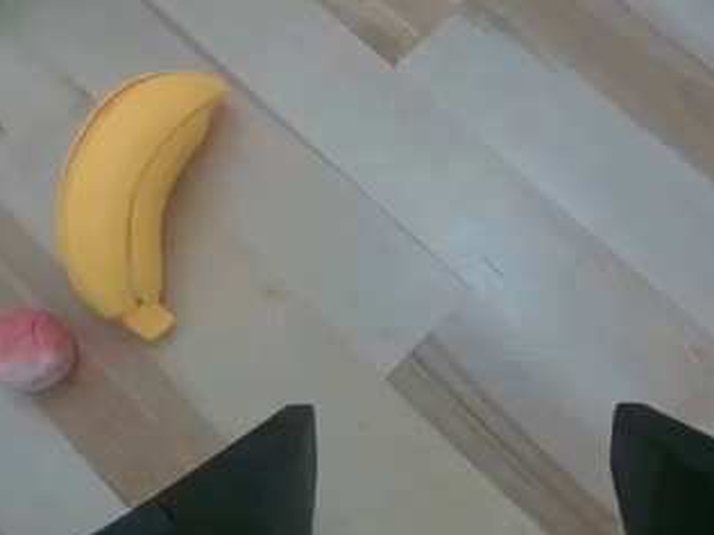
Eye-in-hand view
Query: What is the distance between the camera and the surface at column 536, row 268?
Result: 0.25m
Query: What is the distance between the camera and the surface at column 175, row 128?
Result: 0.26m
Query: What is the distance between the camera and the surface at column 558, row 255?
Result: 0.26m
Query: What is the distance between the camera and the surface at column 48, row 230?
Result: 0.28m
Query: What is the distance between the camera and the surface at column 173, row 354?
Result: 0.26m
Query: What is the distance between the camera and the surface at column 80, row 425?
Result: 0.26m
